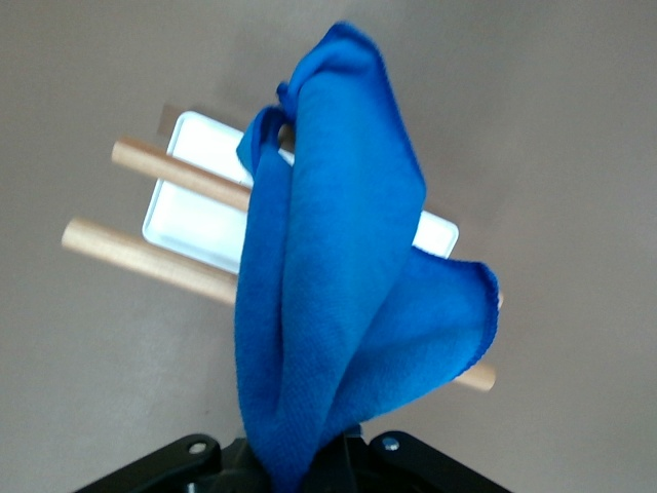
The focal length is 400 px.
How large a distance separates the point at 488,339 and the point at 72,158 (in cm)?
31.1

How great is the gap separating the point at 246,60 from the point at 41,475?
407 mm

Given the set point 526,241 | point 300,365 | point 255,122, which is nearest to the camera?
point 300,365

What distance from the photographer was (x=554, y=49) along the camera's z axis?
31.3 centimetres

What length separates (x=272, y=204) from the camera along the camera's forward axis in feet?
0.471

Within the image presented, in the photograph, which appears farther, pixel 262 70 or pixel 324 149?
pixel 262 70

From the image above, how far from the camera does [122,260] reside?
185 mm

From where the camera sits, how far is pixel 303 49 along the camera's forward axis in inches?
11.64

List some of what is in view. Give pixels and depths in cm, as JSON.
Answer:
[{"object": "towel", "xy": [330, 288], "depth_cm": 12.1}]

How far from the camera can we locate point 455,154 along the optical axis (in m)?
0.326

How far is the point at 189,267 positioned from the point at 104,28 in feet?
0.679

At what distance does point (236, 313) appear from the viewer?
4.81 inches

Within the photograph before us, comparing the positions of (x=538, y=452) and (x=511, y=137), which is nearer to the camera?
(x=511, y=137)

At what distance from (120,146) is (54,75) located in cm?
14.9

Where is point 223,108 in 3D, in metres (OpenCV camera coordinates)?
(-0.082, -0.108, 0.299)

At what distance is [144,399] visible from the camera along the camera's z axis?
354 mm

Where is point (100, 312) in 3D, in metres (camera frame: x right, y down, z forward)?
(-0.193, 0.052, 0.330)

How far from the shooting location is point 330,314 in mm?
116
